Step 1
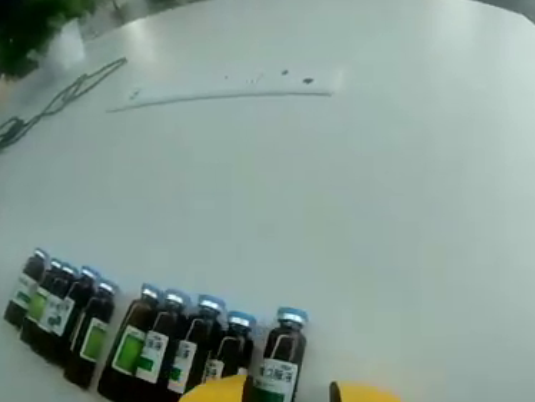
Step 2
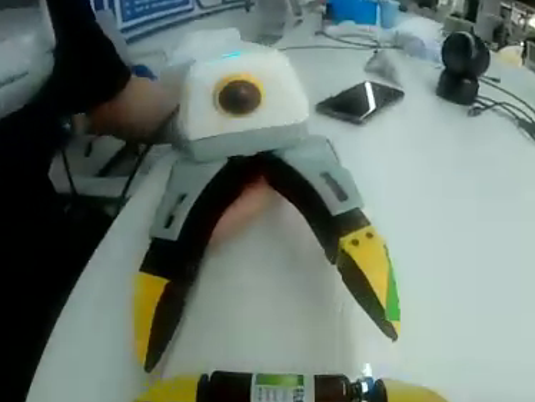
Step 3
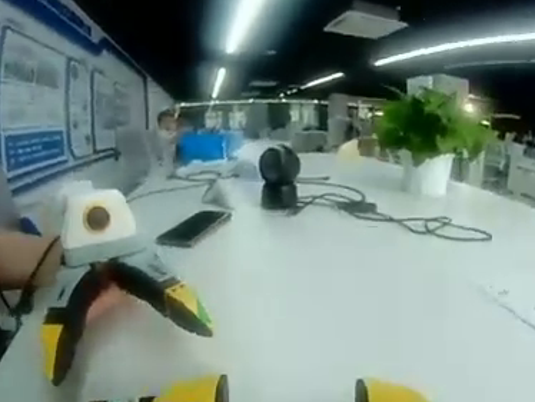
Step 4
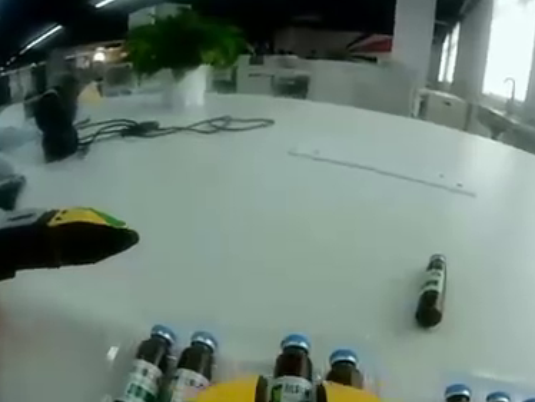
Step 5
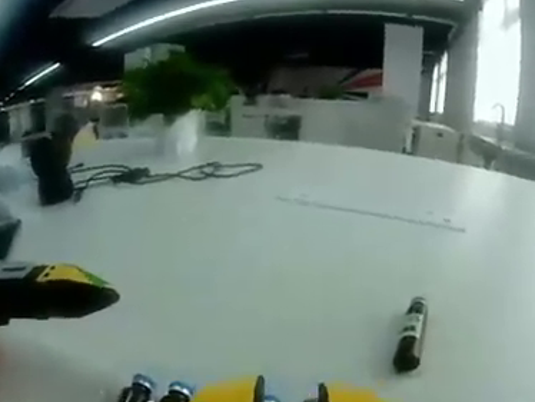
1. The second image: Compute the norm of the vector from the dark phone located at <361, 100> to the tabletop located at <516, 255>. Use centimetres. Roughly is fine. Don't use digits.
thirty centimetres
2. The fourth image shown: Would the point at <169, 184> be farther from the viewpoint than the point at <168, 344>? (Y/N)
Y
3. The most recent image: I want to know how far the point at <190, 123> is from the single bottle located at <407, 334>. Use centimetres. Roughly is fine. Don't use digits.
eighty-seven centimetres
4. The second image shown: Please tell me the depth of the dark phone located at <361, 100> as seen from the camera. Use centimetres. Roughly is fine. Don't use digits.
forty-two centimetres
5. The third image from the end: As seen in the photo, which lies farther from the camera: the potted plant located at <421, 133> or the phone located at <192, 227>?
the potted plant
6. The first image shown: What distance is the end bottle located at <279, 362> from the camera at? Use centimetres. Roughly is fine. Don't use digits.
twelve centimetres
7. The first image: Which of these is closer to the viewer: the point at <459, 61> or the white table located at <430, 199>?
the white table located at <430, 199>
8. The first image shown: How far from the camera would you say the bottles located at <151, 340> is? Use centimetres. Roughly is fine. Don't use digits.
thirteen centimetres
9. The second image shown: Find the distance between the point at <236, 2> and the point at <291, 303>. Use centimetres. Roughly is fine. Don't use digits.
three hundred ninety-eight centimetres
